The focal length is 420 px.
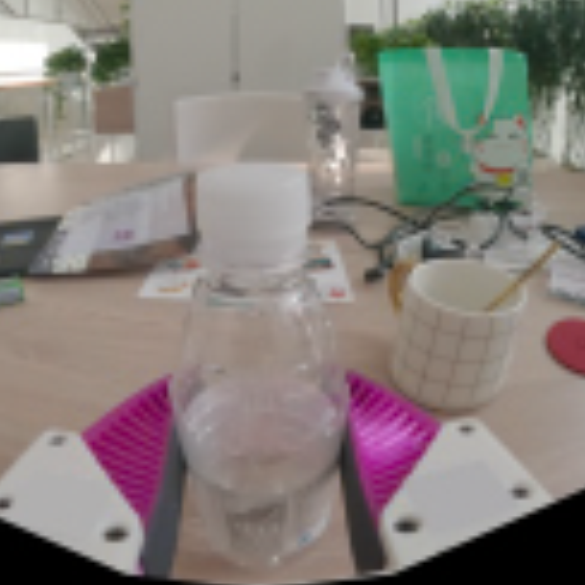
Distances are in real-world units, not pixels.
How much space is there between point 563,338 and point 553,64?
3133mm

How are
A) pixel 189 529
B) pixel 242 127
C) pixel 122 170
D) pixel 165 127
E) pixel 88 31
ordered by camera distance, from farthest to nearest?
pixel 88 31 → pixel 165 127 → pixel 242 127 → pixel 122 170 → pixel 189 529

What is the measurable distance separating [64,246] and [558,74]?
3322 mm

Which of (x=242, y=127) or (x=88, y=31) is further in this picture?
(x=88, y=31)

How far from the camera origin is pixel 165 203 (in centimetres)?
51.6

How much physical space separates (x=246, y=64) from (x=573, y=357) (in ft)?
9.150

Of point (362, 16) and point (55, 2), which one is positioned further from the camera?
point (362, 16)

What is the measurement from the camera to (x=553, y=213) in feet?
2.027

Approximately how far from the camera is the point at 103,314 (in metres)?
0.353

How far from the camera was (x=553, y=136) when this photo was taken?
8.915 ft

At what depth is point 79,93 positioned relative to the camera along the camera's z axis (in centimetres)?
277.7

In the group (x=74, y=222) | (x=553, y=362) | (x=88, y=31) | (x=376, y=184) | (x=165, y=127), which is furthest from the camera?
(x=88, y=31)

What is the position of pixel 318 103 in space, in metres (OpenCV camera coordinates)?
(0.040, -0.261, 0.541)

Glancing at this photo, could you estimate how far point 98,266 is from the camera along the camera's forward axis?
40.8 centimetres

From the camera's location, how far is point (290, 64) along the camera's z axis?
252.8 cm

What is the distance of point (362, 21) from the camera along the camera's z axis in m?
6.534

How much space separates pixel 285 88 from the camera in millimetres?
2603

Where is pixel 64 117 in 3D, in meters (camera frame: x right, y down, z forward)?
(-1.915, -1.397, 2.911)

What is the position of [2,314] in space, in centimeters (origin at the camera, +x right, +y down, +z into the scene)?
(-27.3, 3.4, 33.1)

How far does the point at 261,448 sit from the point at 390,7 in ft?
27.372

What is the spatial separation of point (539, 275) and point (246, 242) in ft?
1.457

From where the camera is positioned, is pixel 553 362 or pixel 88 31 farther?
pixel 88 31

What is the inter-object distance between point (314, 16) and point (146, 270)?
2.667 m
